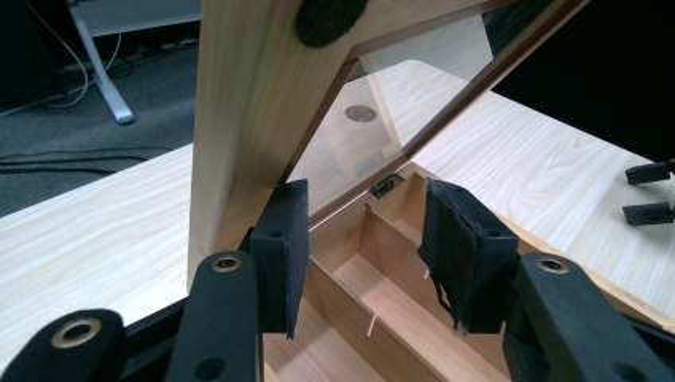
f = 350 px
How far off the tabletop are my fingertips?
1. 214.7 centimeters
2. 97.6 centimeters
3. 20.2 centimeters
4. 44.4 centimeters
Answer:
3.
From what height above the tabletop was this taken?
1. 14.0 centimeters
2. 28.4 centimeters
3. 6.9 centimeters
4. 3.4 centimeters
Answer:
2.
